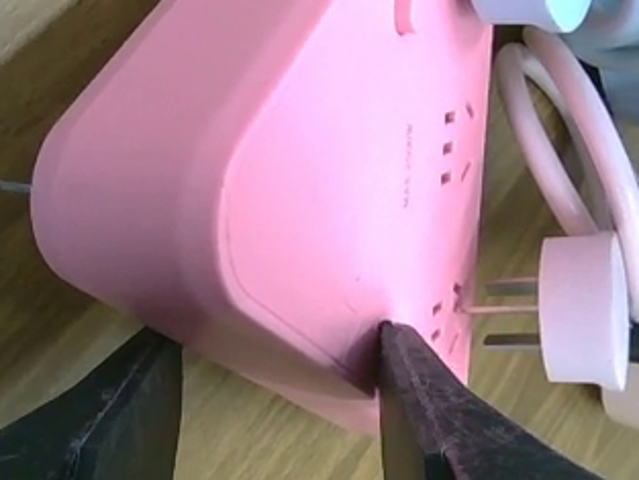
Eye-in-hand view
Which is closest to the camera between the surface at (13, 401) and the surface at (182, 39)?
Looks like the surface at (182, 39).
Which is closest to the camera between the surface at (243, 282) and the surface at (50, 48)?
Looks like the surface at (243, 282).
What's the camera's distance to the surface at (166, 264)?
Roughly 10.7 centimeters.
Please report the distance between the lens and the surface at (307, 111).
Roughly 11.7 centimeters.
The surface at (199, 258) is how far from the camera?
It's roughly 10.4 centimeters from the lens.
